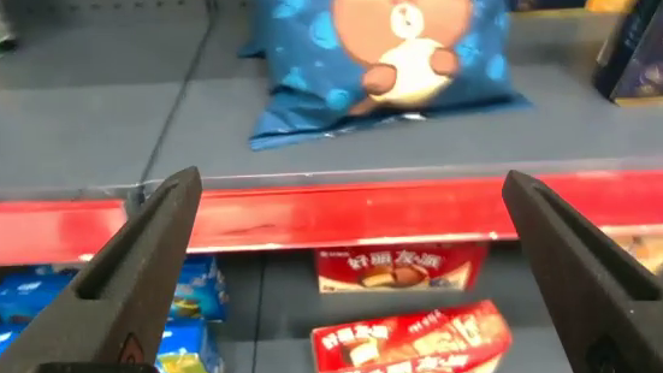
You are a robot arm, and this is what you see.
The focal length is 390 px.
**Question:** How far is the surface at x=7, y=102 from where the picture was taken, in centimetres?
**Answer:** 32.6 cm.

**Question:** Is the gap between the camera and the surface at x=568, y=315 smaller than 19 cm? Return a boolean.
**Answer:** True

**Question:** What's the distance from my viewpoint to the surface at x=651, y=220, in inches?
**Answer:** 10.5 in.

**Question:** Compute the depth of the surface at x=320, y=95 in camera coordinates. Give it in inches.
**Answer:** 10.4 in.

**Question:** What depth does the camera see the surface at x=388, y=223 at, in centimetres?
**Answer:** 26.2 cm.

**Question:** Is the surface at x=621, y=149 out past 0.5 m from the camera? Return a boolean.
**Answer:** False

